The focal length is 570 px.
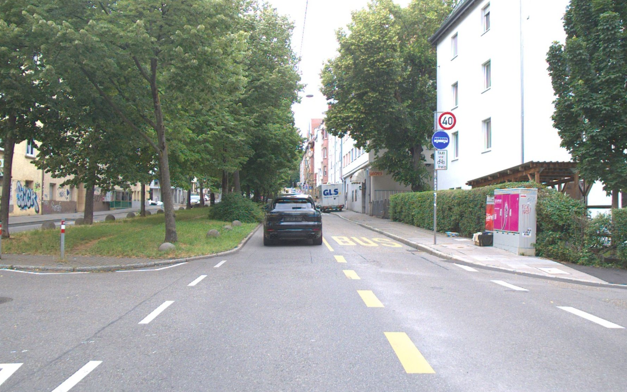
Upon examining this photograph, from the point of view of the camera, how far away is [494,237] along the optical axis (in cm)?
1791

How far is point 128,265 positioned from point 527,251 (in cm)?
1062

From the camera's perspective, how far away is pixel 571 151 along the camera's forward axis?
1654 cm

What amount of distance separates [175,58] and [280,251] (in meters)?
6.53

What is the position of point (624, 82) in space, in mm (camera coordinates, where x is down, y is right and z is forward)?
(-2939, 8431, 15261)

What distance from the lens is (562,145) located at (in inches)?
662

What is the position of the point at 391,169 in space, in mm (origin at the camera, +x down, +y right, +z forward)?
(-1791, 5463, 39679)

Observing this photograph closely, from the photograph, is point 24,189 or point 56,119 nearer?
point 56,119

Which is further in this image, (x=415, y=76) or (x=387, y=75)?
(x=415, y=76)

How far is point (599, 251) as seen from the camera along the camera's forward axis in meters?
14.5

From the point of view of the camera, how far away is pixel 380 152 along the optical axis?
46320mm

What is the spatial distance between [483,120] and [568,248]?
15044mm

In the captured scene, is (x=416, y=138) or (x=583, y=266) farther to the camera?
(x=416, y=138)

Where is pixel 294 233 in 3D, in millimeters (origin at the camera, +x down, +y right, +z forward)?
(1103, -584, 17810)

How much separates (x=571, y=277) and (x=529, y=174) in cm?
661

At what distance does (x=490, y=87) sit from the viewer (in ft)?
90.7

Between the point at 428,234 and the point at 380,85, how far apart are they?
15718 millimetres

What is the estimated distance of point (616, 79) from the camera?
1458 cm

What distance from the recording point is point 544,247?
15.6 metres

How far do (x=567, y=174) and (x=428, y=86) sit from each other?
88.3ft

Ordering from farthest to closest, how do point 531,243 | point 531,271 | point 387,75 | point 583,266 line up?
1. point 387,75
2. point 531,243
3. point 583,266
4. point 531,271

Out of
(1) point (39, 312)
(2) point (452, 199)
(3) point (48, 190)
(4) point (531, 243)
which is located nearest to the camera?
(1) point (39, 312)

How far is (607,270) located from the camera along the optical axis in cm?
1344
